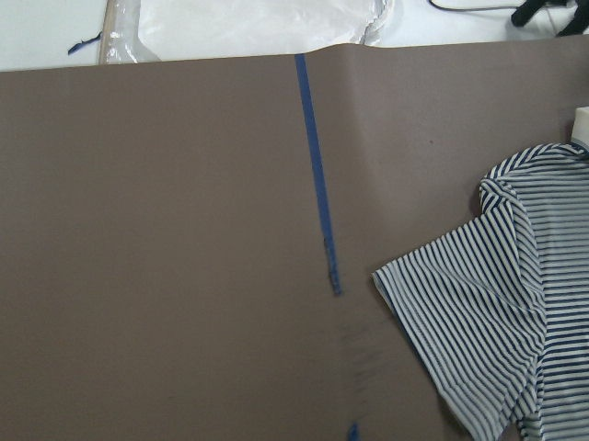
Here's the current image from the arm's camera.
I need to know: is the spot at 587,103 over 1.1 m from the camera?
no
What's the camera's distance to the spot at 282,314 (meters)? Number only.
0.373
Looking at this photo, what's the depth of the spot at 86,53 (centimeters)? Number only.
54.1
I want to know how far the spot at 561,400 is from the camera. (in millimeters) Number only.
372
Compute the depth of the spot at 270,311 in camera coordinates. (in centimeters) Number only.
37.3
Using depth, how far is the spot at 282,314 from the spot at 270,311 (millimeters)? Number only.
11
